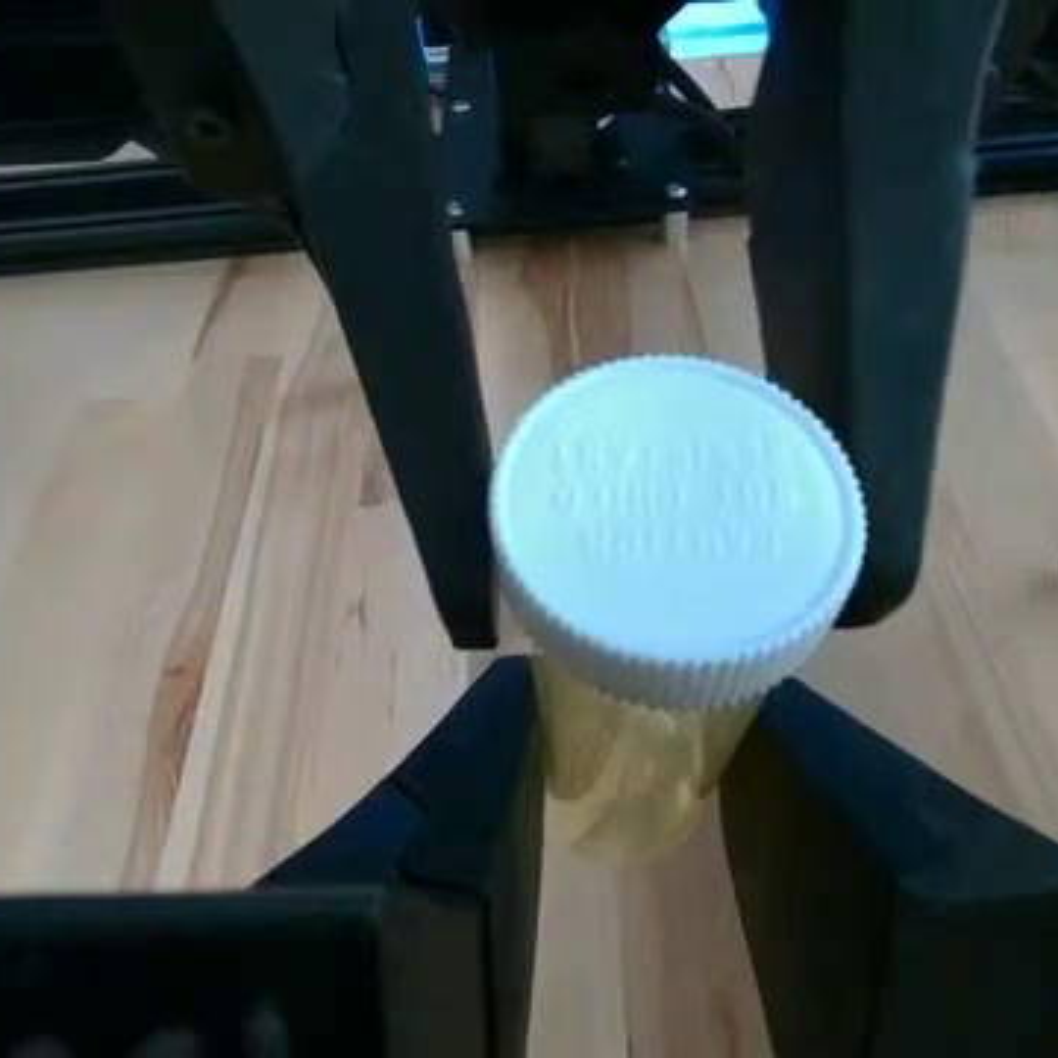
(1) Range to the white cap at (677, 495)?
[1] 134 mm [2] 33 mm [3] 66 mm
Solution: [3] 66 mm
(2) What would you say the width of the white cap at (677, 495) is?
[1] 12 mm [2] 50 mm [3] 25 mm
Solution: [3] 25 mm
